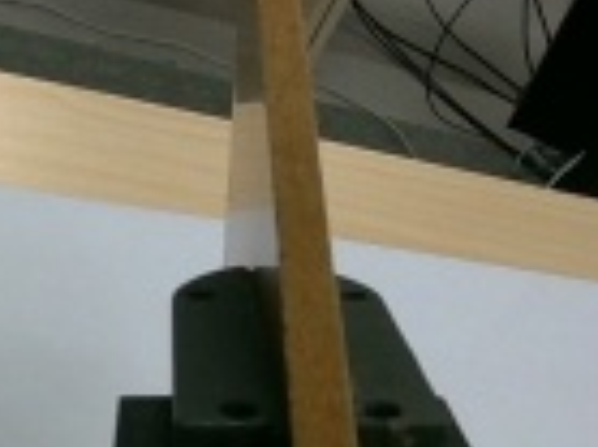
the surface at (268, 328) distance to camera	9.2 cm
farther item, the surface at (10, 88) vs the surface at (187, 371)	The surface at (10, 88)
the surface at (101, 109) depth (from camera)	41.5 cm
